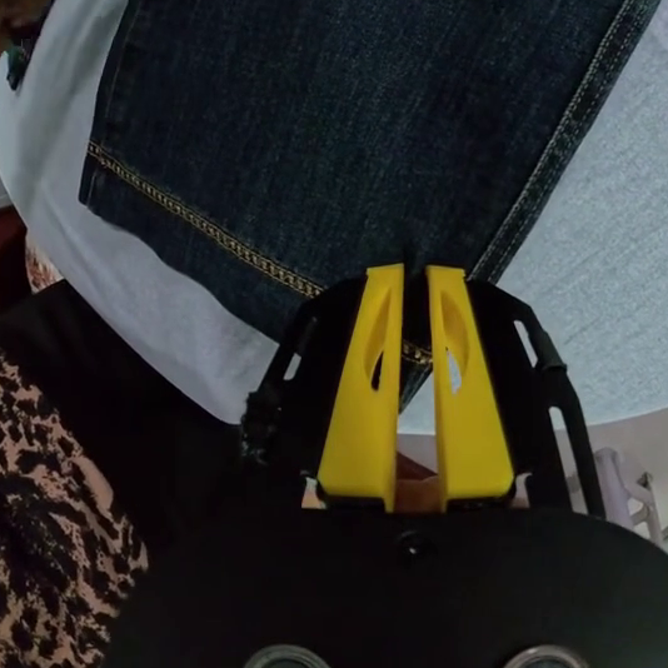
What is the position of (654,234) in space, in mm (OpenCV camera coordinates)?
(144, -42, 106)

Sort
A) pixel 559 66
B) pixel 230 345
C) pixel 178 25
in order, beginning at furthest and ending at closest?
pixel 230 345 → pixel 178 25 → pixel 559 66

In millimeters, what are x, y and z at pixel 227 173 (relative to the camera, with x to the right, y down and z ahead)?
(-60, -82, 169)

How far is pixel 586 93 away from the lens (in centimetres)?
9.0

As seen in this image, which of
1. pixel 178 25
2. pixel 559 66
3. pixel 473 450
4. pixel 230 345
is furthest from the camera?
pixel 230 345

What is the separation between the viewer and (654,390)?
0.139m

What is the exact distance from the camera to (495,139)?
115 millimetres

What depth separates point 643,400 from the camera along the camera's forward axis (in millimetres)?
145

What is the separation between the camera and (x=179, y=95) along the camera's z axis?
15.8cm

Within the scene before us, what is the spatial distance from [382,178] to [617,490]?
149.9cm

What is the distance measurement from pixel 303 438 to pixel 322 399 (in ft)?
0.034

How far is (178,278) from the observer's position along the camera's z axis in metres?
0.222

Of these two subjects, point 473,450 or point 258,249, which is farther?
point 258,249

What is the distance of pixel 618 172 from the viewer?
102 mm

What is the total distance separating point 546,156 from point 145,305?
0.275 metres

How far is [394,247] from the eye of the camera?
15.5 centimetres

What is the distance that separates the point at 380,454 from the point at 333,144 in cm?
13.3

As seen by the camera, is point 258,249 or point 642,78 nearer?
point 642,78

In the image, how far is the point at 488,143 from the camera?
0.117 metres

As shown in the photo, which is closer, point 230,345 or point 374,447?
point 374,447

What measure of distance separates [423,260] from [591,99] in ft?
0.341

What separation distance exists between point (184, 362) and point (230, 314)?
0.260ft

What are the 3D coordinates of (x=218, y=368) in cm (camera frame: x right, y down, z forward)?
(-8.5, 2.6, 25.3)
